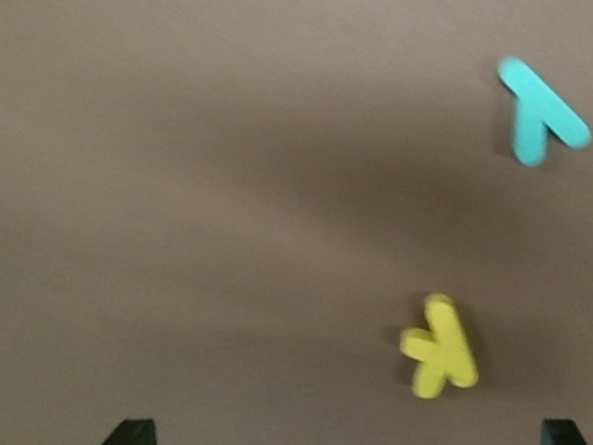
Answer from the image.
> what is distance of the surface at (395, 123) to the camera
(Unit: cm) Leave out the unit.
20
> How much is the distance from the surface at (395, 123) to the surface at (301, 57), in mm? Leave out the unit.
36
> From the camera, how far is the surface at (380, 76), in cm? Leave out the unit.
20
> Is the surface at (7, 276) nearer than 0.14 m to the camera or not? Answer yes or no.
No
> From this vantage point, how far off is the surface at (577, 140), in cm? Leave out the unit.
19
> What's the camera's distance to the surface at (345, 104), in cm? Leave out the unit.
20
